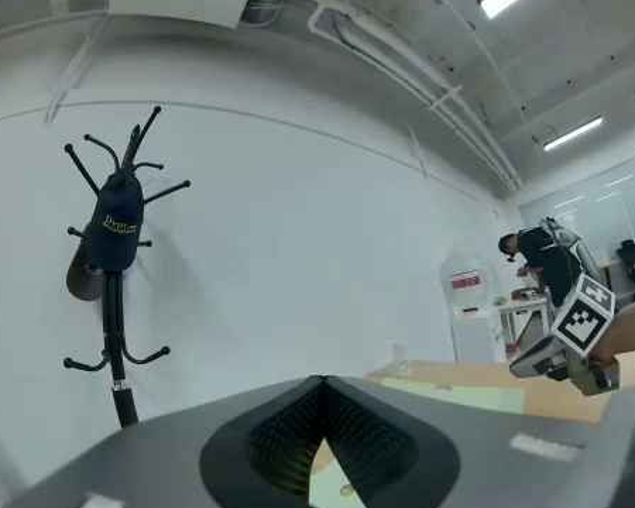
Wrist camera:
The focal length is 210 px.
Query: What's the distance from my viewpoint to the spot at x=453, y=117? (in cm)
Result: ~178.2cm
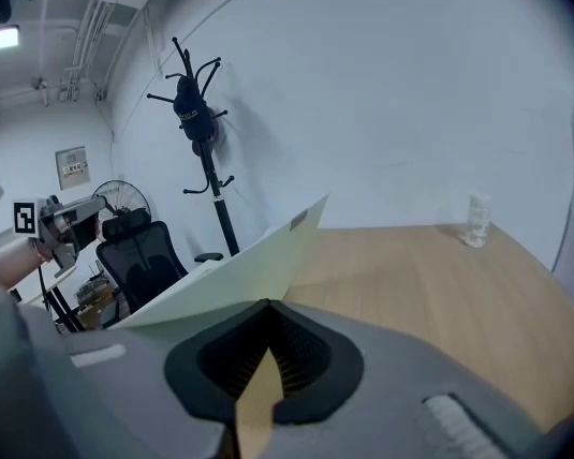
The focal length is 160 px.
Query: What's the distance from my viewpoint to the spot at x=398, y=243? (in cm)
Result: ~47.7cm
